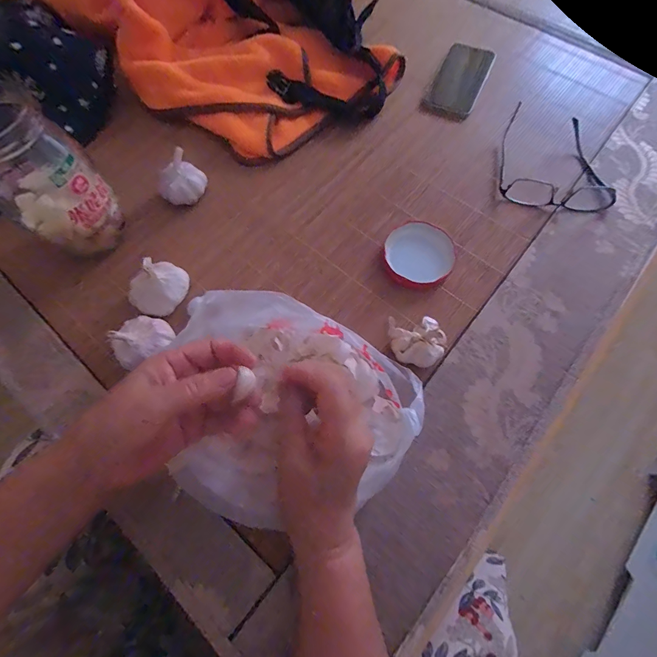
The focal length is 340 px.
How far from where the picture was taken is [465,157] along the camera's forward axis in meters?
0.471

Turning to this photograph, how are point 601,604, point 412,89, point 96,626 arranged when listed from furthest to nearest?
point 601,604 > point 412,89 > point 96,626

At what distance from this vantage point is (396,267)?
1.293 feet

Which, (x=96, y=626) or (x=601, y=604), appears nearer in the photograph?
(x=96, y=626)

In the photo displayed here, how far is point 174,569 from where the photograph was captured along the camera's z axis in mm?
292

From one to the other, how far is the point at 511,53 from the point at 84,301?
2.356 feet

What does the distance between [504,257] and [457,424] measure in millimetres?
209

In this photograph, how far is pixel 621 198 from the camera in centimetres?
44.0

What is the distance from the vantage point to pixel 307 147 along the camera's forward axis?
18.60 inches

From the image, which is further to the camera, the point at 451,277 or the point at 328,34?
the point at 328,34

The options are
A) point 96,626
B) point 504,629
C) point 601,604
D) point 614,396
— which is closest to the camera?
point 96,626

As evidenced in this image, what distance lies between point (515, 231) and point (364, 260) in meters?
0.193

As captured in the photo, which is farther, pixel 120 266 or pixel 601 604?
pixel 601 604

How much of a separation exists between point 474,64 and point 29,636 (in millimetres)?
877

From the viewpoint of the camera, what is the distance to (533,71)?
52.9cm

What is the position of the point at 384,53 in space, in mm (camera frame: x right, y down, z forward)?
(83, -410, 513)

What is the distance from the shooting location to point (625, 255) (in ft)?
1.335

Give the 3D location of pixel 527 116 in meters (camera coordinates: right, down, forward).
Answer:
(0.286, -0.305, 0.495)

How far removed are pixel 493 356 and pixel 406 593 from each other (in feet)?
0.759

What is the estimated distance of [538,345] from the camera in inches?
14.39

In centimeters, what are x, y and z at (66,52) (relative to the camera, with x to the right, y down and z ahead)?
(-35.3, -37.1, 46.2)

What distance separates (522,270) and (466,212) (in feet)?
0.330

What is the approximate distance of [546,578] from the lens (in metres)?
0.710
